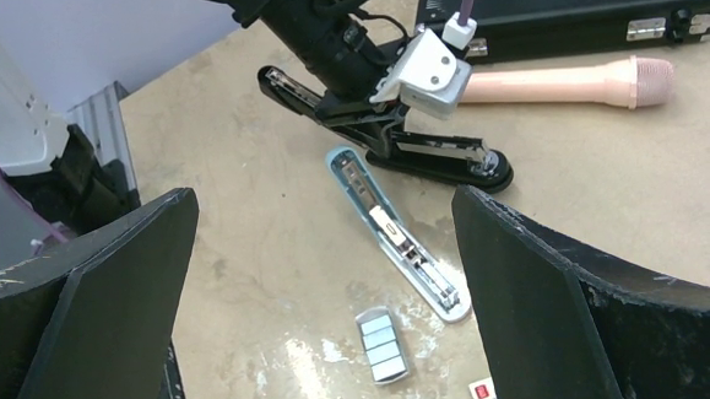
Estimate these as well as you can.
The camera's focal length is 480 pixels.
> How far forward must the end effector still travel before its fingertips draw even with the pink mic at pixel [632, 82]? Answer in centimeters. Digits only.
23.7
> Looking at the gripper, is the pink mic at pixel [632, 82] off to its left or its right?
right
